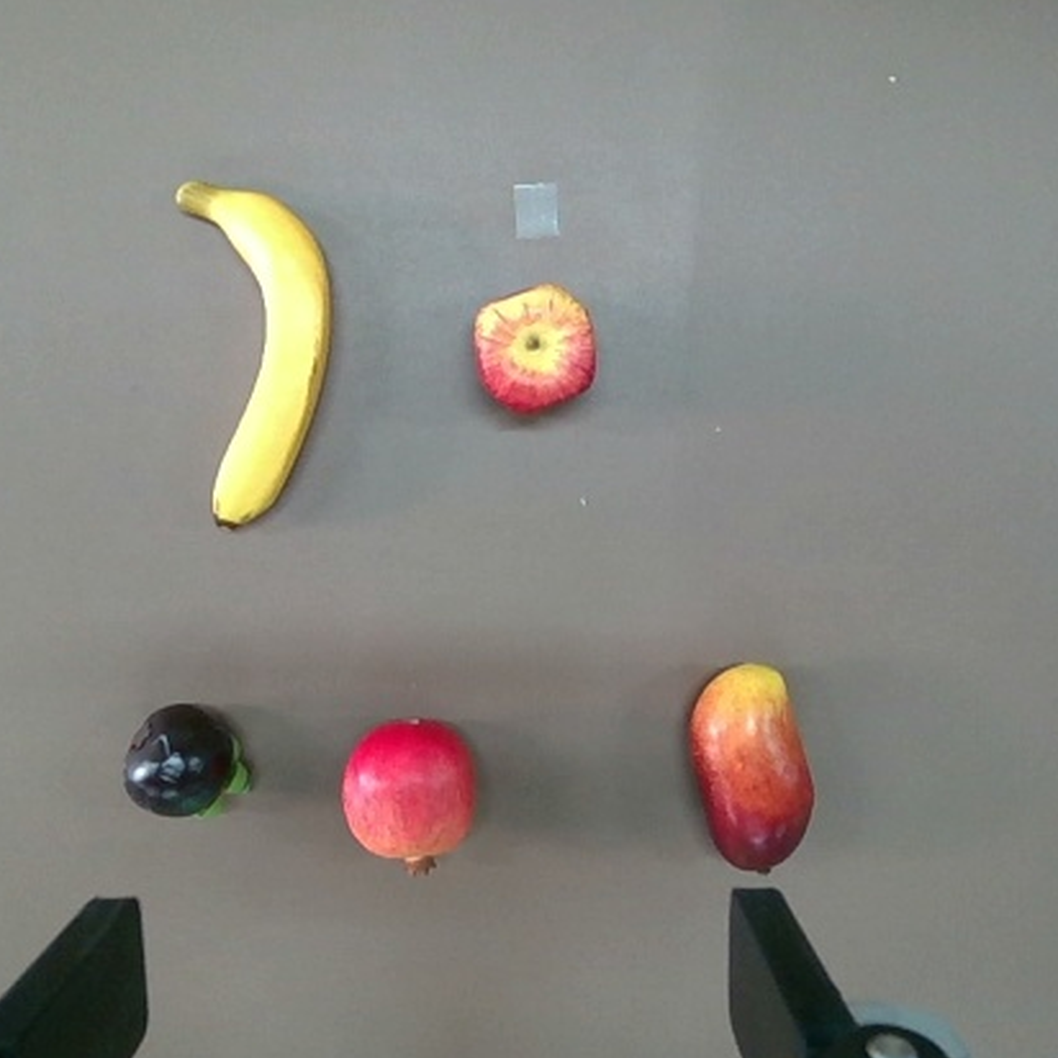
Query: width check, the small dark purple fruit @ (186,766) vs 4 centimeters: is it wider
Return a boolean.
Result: True
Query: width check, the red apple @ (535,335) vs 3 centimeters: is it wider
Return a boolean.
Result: True
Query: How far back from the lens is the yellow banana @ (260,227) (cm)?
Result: 53.2 centimeters or so.
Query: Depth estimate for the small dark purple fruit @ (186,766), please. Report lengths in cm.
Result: Estimated at 54.6 centimeters.
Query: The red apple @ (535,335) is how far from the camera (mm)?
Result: I'd estimate 514 millimeters.
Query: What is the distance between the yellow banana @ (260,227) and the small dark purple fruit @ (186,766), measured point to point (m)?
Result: Close to 0.296 meters.
